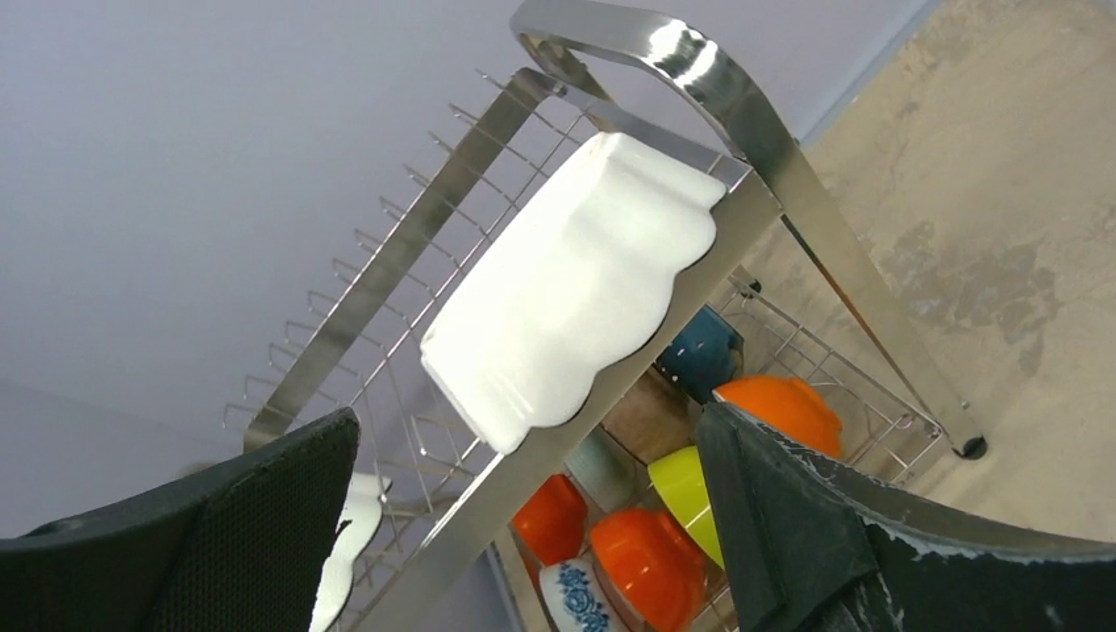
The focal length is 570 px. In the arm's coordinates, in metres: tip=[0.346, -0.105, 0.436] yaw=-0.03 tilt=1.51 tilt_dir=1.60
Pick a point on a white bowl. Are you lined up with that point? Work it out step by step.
White bowl: at (567, 598)
Where the gripper would land if it went straight down: (944, 628)
Gap right in the image ~ -0.232 m
Gap up in the image ~ 0.029 m
Image right, in the arm's axes = (cos(yaw), sin(yaw)) = (cos(-0.03), sin(-0.03)) = (1.000, -0.030)
Image up, in the arm's axes = (-sin(yaw), cos(yaw)) = (0.030, 1.000)
Move = gap right * image right + gap up * image up = -0.232 * (1.000, -0.030) + 0.029 * (0.030, 1.000) = (-0.231, 0.036) m
Target = tip + move = (0.346, -0.105) + (-0.231, 0.036) = (0.115, -0.069) m
Length of the move = sqrt((-0.231)**2 + 0.036**2) = 0.234 m
Lined up (within 0.02 m)? 0.234 >= 0.02, so no
